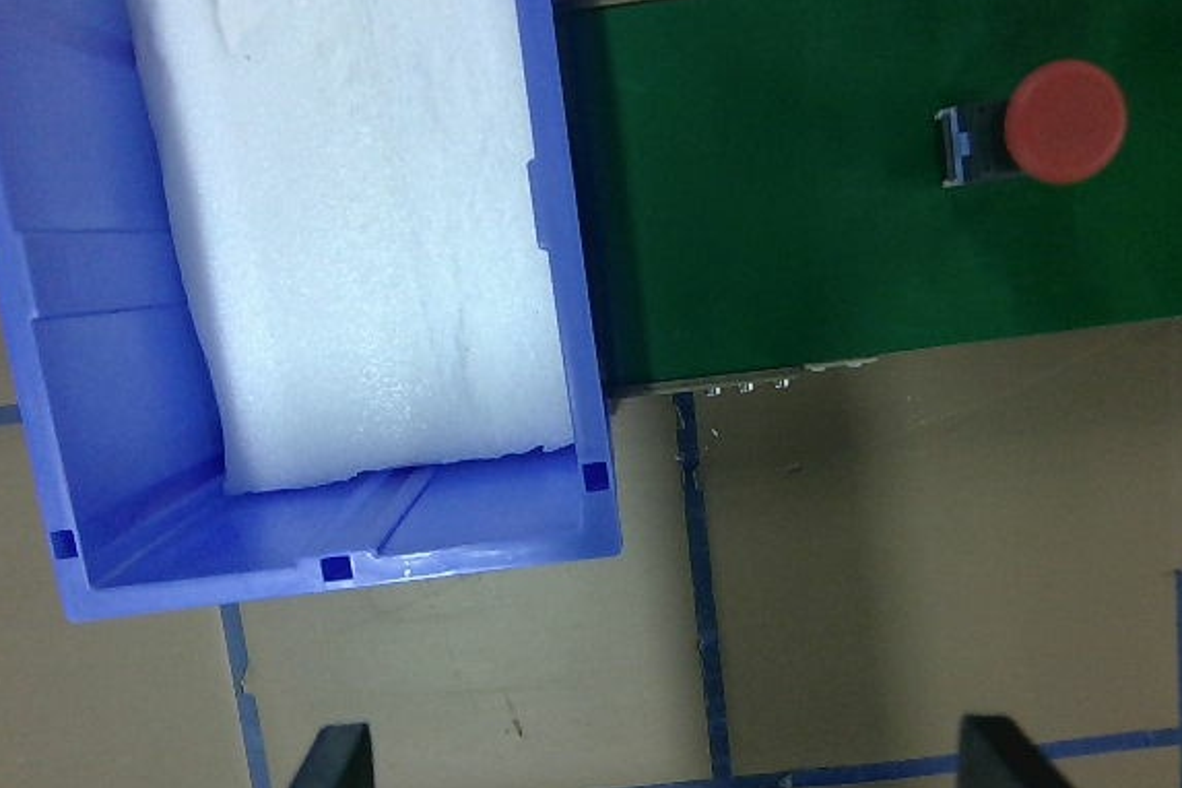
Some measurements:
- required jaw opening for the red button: 40 mm.
